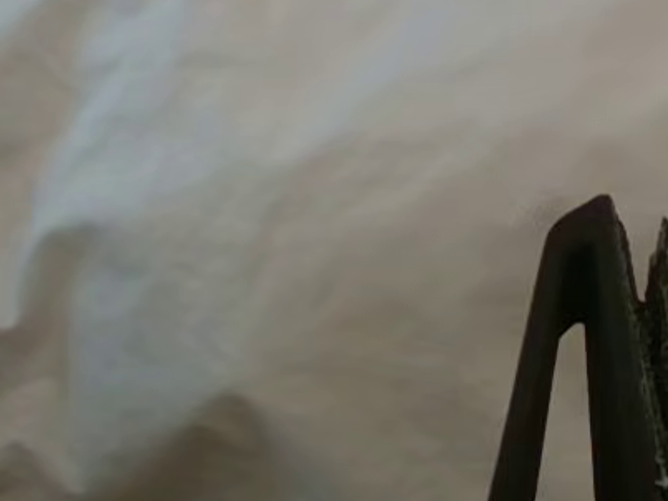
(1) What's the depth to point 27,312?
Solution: It's roughly 0.414 metres from the lens.
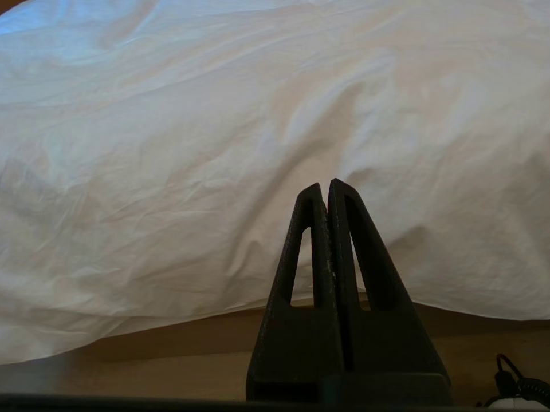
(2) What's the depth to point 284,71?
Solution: It's roughly 0.422 metres from the lens.
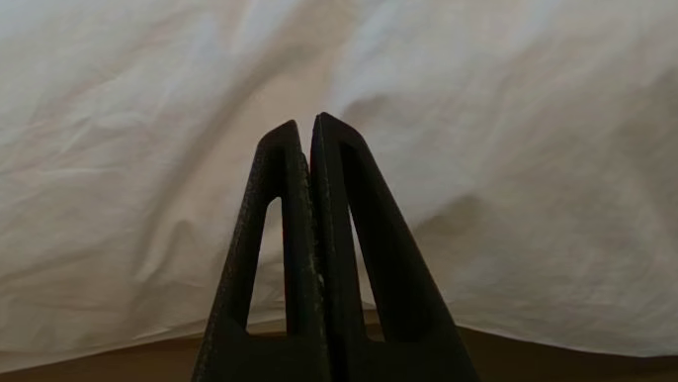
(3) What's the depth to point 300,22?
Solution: It's roughly 0.374 metres from the lens.
